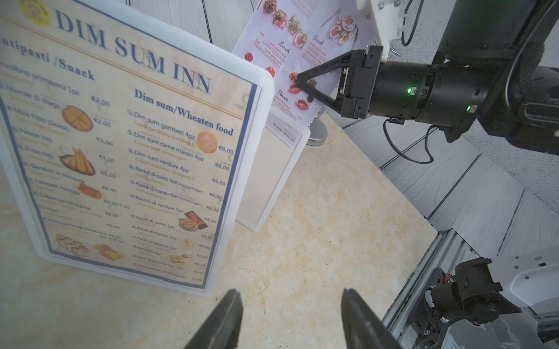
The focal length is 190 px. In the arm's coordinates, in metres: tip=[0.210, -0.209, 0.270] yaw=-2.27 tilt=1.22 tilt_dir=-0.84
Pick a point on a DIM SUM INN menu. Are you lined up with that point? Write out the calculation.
DIM SUM INN menu: pixel (129, 122)
Spot straight below the gripper: (220, 343)
Offset right in the picture ~ -0.131 m
Offset up in the picture ~ 0.123 m
Picture right, in the arm's axes = (cos(yaw), sin(yaw)) = (cos(-2.27), sin(-2.27)) = (-0.644, -0.765)
Picture up, in the arm's axes = (-sin(yaw), cos(yaw)) = (0.765, -0.644)
Move = offset right * picture right + offset up * picture up = -0.131 * (-0.644, -0.765) + 0.123 * (0.765, -0.644) = (0.178, 0.021) m
New position = tip + move = (0.210, -0.209) + (0.178, 0.021) = (0.388, -0.188) m
Distance to move = sqrt(0.178**2 + 0.021**2) = 0.179 m
Lined up (within 0.02 m)? 0.179 >= 0.02, so no
